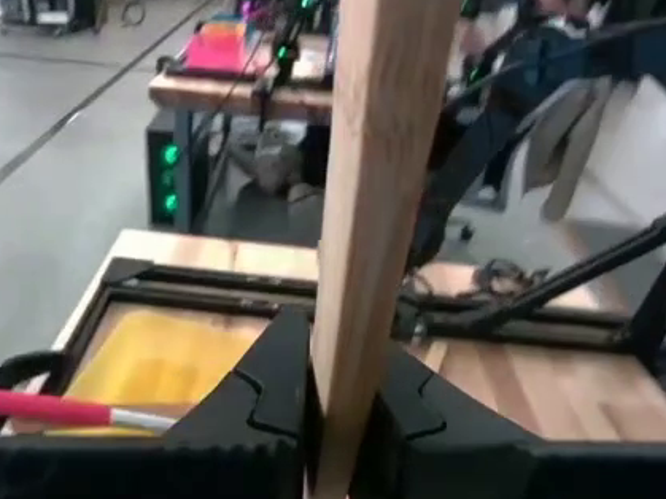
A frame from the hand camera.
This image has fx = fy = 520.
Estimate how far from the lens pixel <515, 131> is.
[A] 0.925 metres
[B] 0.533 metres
B
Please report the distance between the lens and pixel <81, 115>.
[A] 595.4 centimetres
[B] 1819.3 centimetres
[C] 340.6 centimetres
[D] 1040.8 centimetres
C
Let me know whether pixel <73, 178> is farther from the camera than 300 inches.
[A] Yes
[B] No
B
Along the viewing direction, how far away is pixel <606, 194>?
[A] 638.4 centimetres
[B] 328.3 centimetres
B
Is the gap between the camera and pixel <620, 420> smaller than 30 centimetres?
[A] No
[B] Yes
A
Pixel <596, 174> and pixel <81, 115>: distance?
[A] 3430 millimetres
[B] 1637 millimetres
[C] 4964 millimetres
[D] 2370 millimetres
A
